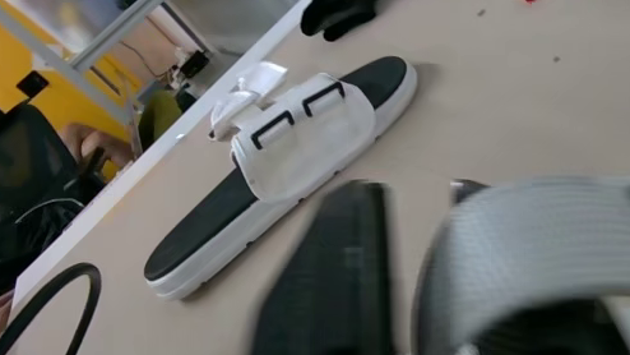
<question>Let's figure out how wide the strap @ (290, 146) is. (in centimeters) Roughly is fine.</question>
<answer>Measured across, the strap @ (290, 146) comes to 7 cm.</answer>
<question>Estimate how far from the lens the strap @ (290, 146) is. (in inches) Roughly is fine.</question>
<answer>The strap @ (290, 146) sits 14 in from the camera.</answer>
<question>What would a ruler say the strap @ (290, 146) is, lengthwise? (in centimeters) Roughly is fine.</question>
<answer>The object referred to as the strap @ (290, 146) is roughly 10 cm long.</answer>
